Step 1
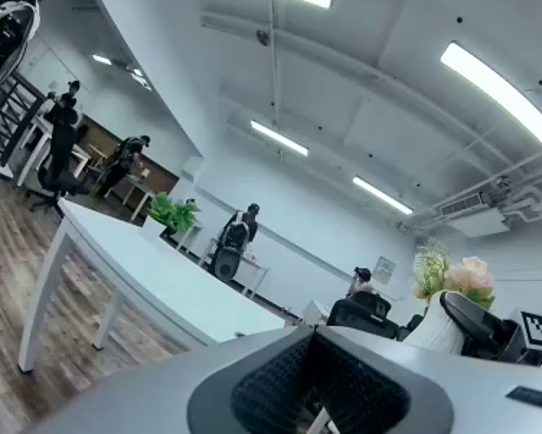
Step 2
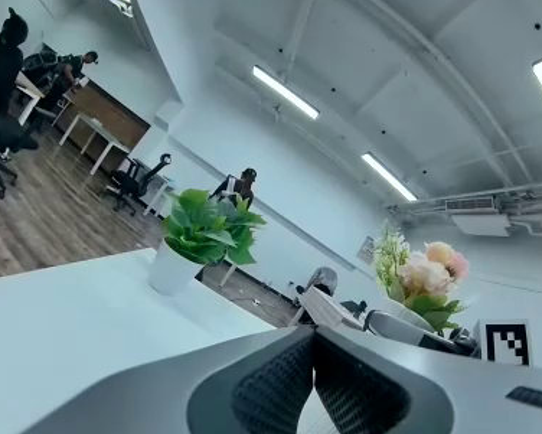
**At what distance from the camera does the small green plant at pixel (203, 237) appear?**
approximately 0.46 m

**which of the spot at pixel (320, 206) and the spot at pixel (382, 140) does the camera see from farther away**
the spot at pixel (320, 206)

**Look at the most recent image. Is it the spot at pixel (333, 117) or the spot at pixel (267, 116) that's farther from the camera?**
the spot at pixel (267, 116)

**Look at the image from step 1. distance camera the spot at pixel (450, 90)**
approximately 1.78 m

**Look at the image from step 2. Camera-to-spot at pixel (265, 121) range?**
approximately 4.36 m

